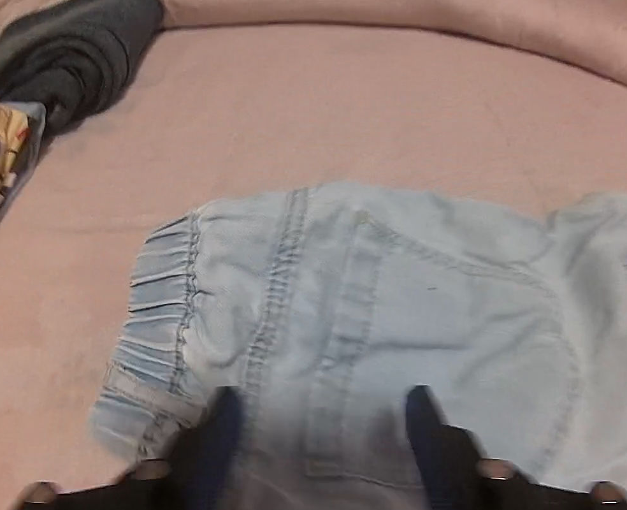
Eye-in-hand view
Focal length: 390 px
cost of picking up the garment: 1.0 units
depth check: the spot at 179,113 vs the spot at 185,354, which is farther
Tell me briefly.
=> I'd go with the spot at 179,113.
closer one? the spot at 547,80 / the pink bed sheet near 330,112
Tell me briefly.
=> Looks like the pink bed sheet near 330,112.
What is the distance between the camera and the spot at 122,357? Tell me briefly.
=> Its depth is about 134 mm.
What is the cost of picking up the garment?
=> 1.0 units
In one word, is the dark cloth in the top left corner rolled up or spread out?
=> Rolled
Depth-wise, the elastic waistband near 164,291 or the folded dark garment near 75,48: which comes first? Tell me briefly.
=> The elastic waistband is closer to the camera.
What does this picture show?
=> A light blue denim garment with a gathered elastic edge lies on a pink surface, with a dark rolled cloth in the corner and black gripper fingers in front.
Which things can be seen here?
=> A light denim garment, a dark rolled cloth, part of a colourful item at the left edge, a pink fabric surface and gripper fingers.
